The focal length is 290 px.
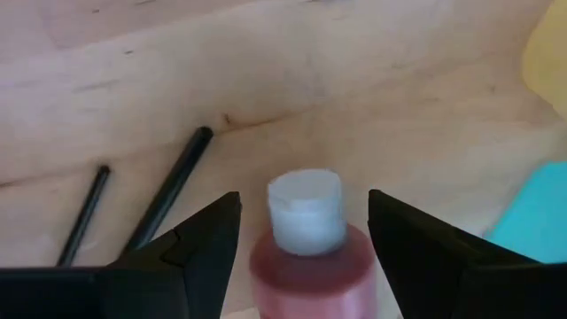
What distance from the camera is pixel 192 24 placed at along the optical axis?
109 mm

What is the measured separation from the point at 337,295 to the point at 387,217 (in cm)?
3.1

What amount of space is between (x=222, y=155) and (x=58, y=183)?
0.07 meters

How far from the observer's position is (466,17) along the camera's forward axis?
12.9cm

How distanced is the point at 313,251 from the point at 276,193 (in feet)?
0.08

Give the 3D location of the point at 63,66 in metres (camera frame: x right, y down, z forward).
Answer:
(-0.080, -0.033, 0.104)

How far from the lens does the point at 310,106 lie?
12.6cm

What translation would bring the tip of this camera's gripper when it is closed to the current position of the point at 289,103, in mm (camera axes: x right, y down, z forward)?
(-8, -42, 15)

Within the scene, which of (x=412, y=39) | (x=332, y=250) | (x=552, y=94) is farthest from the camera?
(x=552, y=94)

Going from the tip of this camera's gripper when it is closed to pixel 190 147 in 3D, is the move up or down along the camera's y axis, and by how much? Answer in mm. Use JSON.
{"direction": "up", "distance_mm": 23}

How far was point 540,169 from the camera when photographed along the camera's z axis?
16.2cm

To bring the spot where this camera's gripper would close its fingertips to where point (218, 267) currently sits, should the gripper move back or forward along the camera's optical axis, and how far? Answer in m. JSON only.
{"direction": "back", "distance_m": 0.031}

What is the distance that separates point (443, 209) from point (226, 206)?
12.4 centimetres

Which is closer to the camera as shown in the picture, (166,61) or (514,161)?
(166,61)

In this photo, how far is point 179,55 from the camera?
0.364 feet

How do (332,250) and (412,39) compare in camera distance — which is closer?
(332,250)

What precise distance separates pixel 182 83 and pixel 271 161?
0.05 m

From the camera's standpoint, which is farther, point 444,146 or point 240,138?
point 444,146

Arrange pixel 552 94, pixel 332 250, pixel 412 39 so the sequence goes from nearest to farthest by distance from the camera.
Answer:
pixel 332 250
pixel 412 39
pixel 552 94

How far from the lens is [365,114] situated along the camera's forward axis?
5.21 inches

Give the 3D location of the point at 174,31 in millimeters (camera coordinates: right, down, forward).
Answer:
(-41, -47, 108)

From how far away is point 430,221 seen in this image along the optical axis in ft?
0.27

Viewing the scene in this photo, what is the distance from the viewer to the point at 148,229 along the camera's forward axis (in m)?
0.12

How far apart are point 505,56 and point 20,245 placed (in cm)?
23.2

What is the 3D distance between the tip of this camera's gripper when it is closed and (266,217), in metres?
0.03

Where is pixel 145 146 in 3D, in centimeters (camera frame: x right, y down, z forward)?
(-5.6, -0.4, 11.7)

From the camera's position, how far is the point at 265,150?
127 millimetres
